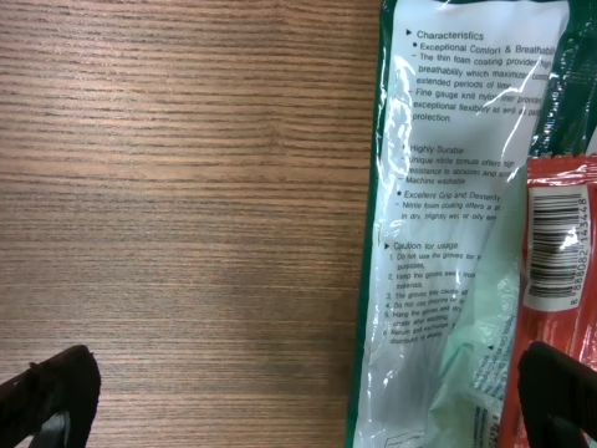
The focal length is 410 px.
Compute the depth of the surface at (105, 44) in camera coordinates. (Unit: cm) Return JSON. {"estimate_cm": 13.3}
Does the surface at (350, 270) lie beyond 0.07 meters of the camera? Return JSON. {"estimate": true}
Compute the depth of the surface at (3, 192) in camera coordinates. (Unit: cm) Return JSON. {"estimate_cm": 14.5}
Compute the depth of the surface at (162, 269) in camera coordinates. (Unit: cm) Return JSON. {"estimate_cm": 15.3}
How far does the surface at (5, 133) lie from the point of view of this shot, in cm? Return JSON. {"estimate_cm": 14.0}
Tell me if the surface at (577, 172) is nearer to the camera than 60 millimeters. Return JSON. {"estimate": false}
